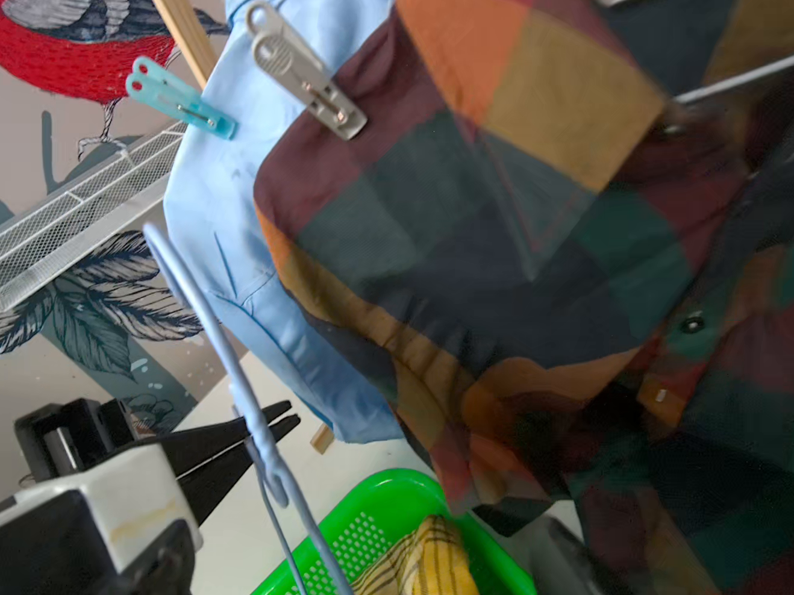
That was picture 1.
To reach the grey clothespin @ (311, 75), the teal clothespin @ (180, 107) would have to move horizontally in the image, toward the right.
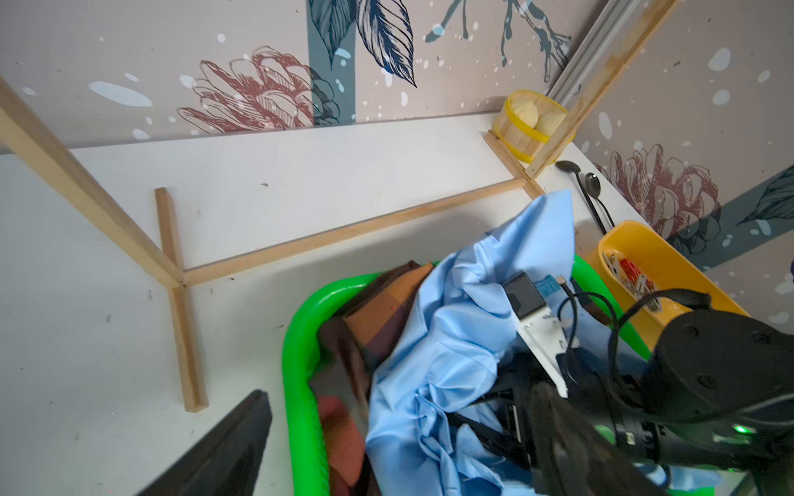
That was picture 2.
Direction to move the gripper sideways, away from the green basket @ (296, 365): right.
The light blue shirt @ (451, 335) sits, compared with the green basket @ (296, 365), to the right in the photo.
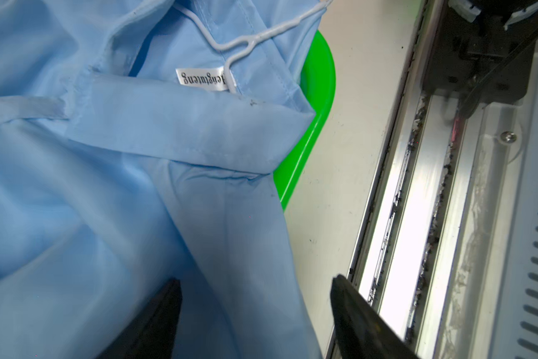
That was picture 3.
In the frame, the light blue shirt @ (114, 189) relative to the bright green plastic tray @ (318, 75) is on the left.
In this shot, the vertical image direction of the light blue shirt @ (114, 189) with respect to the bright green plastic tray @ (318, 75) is down.
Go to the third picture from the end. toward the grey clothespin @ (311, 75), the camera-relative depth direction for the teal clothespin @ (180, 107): closer
